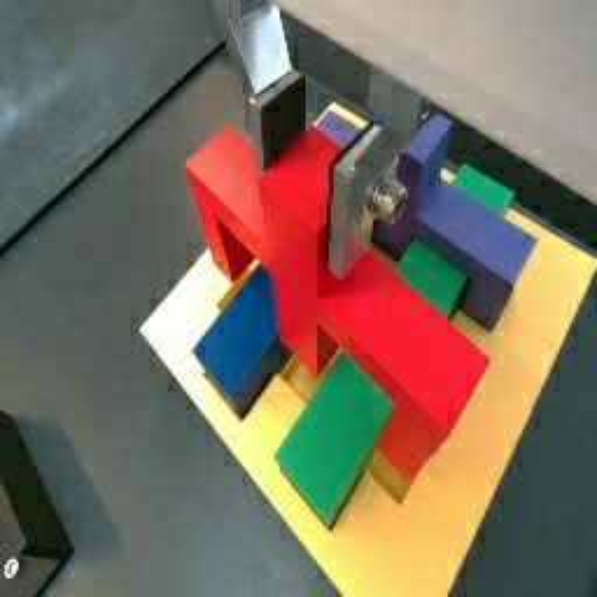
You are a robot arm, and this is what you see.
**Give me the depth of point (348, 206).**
Looks like 0.121 m.

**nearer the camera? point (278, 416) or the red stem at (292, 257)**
Looks like the red stem at (292, 257).

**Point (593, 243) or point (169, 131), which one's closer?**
Going with point (593, 243).

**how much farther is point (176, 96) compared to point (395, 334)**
by 0.310 m

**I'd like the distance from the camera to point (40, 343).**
Estimated at 0.341 m.

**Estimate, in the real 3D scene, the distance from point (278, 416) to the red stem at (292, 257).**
Straight line: 0.100 m.

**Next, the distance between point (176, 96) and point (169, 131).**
Straight line: 0.049 m.

